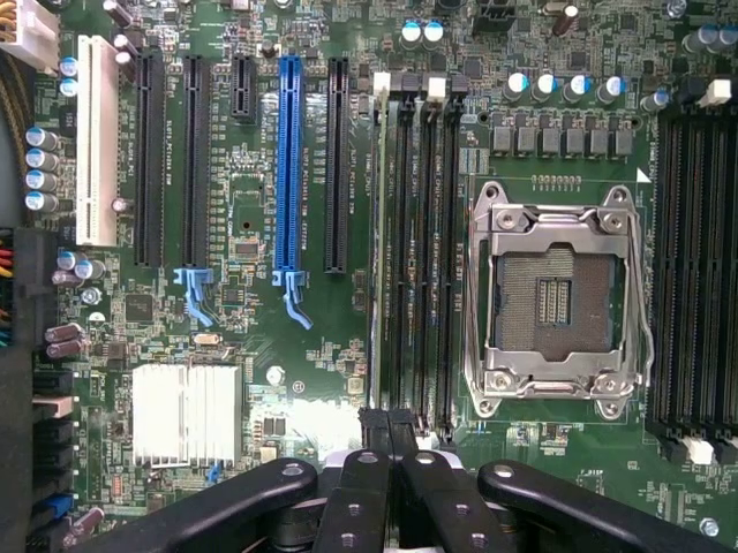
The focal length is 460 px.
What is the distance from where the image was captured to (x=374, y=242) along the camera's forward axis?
19.8 cm

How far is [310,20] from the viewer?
197mm

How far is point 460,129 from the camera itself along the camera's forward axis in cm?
19.8

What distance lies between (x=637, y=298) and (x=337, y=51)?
6.70 inches

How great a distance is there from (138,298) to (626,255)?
21.3 centimetres

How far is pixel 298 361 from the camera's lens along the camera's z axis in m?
0.20

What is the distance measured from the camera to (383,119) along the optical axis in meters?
0.18

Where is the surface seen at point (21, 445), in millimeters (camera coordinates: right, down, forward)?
(-134, 63, 173)

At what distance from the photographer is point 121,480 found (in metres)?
0.20

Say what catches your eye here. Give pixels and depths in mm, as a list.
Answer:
- open processor socket [560, 302]: 197 mm
- motherboard [253, 206]: 200 mm

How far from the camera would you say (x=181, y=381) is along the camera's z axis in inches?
7.58

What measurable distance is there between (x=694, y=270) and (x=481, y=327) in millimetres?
97

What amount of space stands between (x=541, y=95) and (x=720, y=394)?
0.504ft

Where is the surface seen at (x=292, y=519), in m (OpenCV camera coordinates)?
(-0.015, 0.048, 0.091)

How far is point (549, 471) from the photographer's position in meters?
0.20
